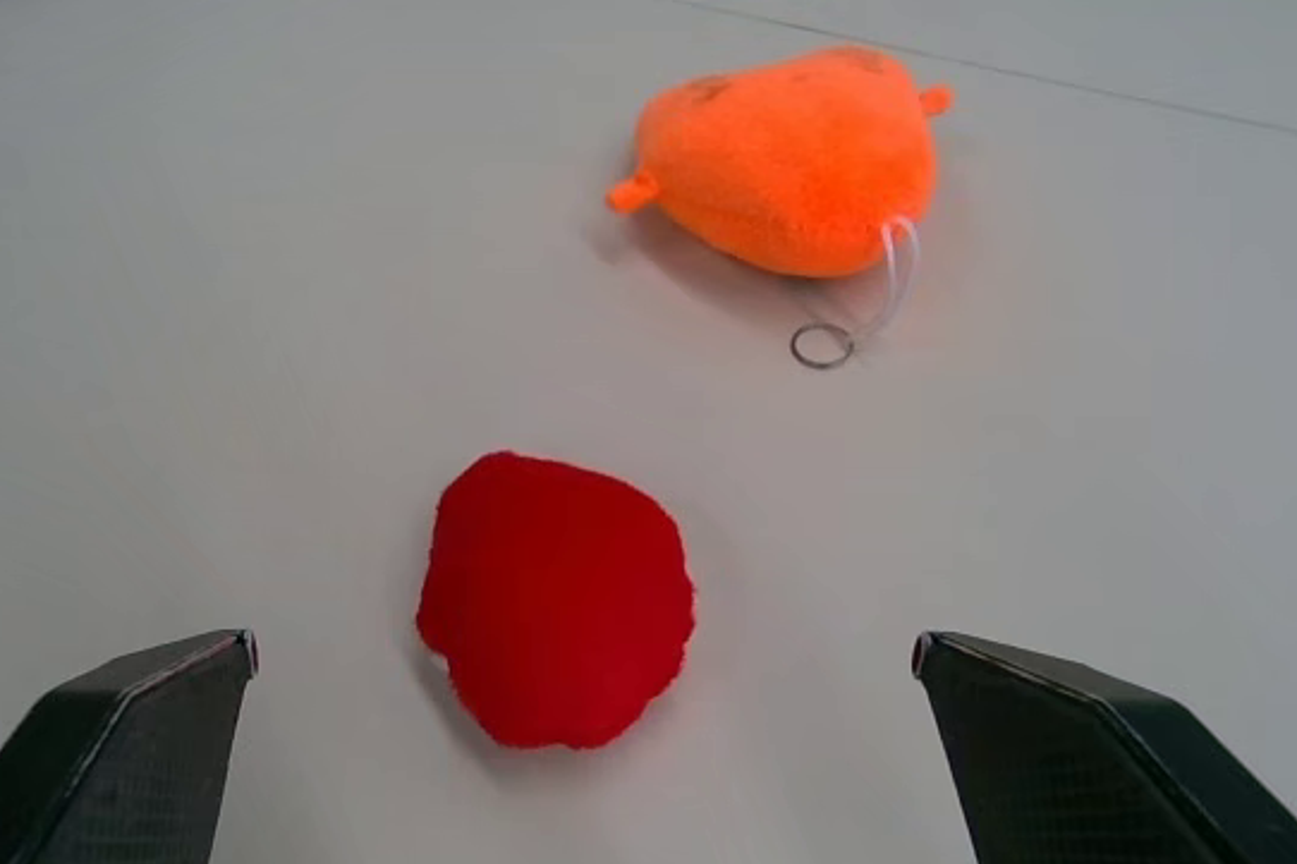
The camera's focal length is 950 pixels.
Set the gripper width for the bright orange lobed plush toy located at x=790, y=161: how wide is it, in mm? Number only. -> 61
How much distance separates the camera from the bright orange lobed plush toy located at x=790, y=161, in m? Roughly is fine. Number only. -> 0.25
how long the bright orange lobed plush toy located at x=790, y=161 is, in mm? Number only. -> 85
